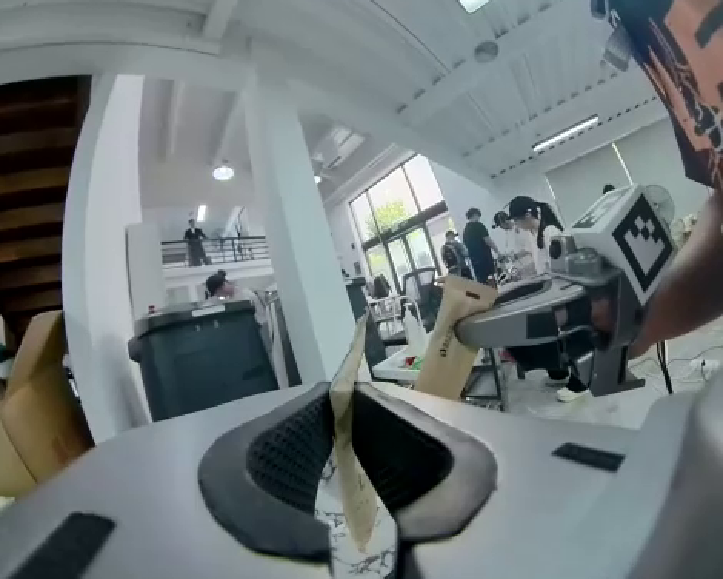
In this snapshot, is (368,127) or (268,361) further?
(368,127)

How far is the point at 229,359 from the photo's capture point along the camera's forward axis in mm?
855

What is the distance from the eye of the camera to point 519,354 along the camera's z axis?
0.189m

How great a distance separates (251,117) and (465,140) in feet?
9.879

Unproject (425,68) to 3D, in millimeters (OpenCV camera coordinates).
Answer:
(590, -1849, 1458)

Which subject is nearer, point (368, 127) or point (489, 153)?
point (368, 127)

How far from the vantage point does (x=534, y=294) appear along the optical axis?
174mm

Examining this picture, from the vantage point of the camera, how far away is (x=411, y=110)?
190.4cm

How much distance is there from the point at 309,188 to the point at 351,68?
1292mm

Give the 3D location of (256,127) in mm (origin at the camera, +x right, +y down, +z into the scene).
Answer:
(-523, -818, 936)

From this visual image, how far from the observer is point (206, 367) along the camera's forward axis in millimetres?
775

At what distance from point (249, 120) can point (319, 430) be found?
4.705 feet

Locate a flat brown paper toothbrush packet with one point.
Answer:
[353,491]

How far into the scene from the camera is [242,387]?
0.865 meters

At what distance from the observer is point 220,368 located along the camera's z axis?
81.6 centimetres

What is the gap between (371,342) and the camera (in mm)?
1585

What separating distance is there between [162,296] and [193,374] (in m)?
1.058
